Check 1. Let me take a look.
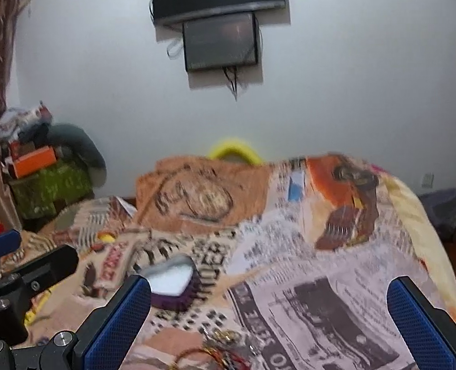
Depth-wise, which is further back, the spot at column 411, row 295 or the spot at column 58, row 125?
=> The spot at column 58, row 125.
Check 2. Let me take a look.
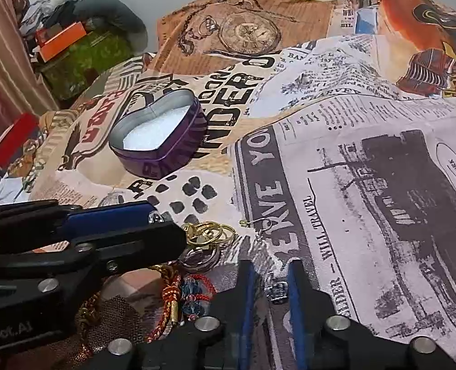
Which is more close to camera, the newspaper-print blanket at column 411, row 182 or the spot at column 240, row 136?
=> The newspaper-print blanket at column 411, row 182.
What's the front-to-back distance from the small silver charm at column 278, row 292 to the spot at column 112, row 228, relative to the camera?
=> Approx. 2.7cm.
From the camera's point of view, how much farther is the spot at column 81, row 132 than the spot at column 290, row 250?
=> Approx. 23.1cm.
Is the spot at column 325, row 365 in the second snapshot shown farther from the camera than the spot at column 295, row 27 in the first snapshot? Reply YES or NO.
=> NO.
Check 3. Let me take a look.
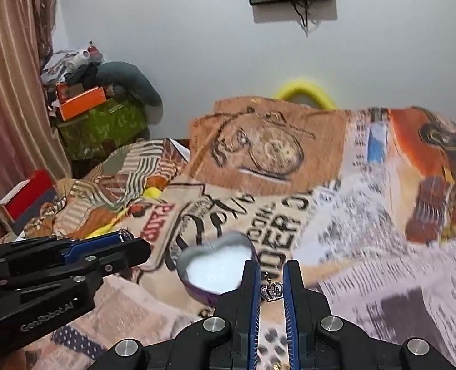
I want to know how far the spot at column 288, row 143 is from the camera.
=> Approx. 66.1cm.
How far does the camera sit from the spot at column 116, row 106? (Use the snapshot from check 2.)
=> Approx. 35.9cm.
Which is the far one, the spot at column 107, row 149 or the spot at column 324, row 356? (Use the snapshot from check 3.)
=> The spot at column 107, row 149.
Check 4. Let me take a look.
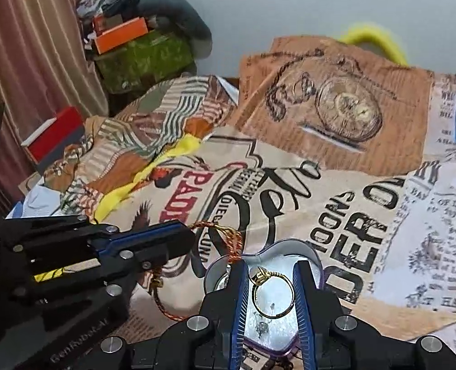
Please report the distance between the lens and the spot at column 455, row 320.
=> Approx. 14.2cm.
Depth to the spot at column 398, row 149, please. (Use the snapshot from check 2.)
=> Approx. 16.9cm.
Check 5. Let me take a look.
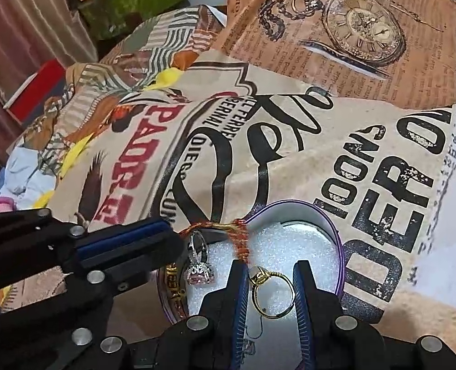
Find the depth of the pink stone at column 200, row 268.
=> Approx. 15.0cm.
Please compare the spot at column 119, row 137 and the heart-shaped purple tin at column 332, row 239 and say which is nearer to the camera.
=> The heart-shaped purple tin at column 332, row 239.
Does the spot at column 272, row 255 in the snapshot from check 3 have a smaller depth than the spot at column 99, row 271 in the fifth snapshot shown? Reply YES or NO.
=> NO.
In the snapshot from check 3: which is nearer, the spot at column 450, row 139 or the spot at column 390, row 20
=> The spot at column 450, row 139.
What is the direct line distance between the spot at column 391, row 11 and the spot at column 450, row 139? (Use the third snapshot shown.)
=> Approx. 86.0cm.
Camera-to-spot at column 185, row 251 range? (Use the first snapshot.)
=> Approx. 50.7cm.
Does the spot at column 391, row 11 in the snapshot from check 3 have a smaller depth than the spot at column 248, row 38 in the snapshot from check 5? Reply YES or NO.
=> NO.
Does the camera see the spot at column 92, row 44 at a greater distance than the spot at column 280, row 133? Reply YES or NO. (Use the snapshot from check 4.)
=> YES.
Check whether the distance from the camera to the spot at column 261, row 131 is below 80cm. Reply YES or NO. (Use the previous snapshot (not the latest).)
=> YES.
